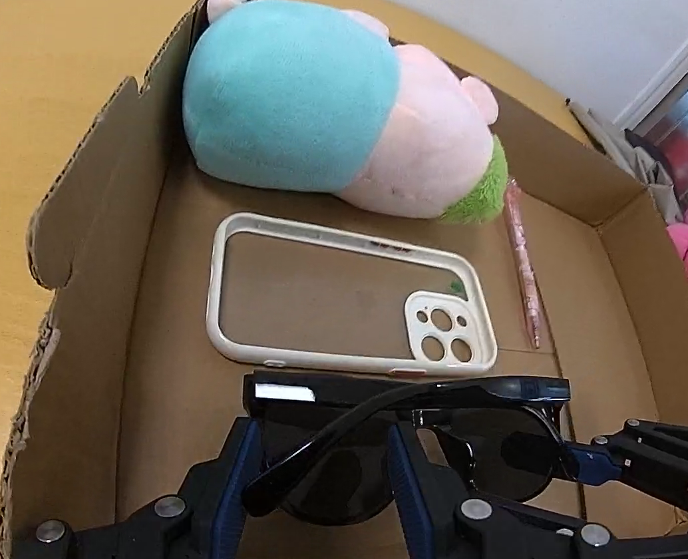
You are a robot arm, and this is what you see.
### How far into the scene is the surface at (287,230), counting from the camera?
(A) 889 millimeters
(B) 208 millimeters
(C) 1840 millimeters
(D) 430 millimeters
B

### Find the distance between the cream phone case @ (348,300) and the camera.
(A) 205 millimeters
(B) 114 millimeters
A

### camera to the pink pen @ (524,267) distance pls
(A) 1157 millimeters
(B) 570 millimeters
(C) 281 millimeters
C

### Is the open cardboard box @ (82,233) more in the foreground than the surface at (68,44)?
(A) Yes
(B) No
A

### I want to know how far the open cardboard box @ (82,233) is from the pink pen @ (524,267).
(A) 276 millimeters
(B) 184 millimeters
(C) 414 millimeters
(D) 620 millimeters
A

